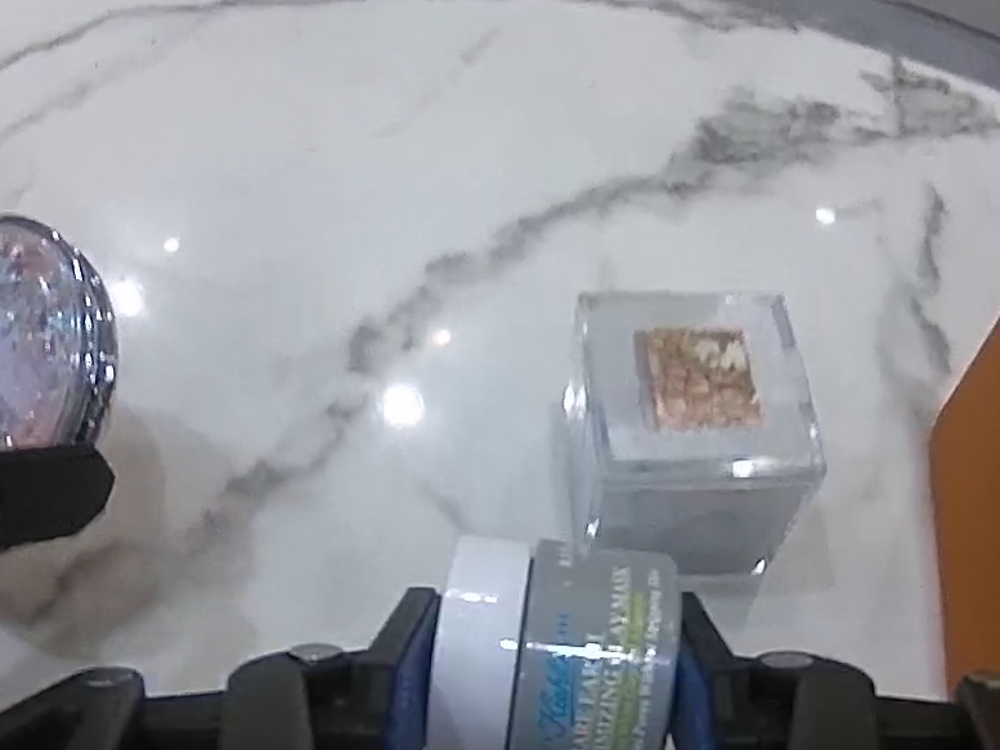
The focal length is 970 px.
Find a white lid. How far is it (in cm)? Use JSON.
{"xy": [479, 632], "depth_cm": 11.4}
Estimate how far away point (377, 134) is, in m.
0.302
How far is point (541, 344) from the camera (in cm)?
25.5
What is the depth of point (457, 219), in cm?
28.0
